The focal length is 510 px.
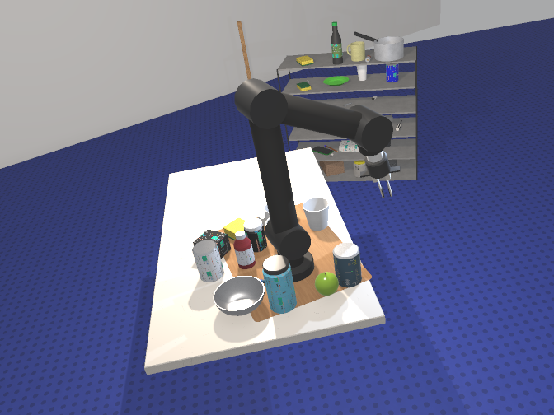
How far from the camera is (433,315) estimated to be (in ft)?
7.214

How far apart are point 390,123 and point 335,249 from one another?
0.371 meters

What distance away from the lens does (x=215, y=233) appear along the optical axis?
5.384 ft

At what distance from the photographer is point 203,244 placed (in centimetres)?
151.6

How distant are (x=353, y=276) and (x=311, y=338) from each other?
20.9 cm

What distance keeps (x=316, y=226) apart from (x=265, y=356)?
0.782 meters

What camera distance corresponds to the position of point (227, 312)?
1350 millimetres

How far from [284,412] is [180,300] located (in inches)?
28.71

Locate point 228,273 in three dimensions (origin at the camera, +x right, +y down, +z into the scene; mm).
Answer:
(-147, 203, 1555)

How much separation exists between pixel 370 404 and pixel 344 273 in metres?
0.759

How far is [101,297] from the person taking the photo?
8.784 ft

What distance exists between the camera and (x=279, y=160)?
1297mm

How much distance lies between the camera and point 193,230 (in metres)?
1.796

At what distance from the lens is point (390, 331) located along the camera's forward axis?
2.163m

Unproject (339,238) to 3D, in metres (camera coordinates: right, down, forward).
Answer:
(0.201, 0.100, 1.621)

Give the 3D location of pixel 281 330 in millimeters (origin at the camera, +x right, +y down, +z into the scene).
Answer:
(12, 321, 1319)

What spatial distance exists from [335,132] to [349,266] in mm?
364

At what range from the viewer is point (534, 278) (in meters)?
2.289
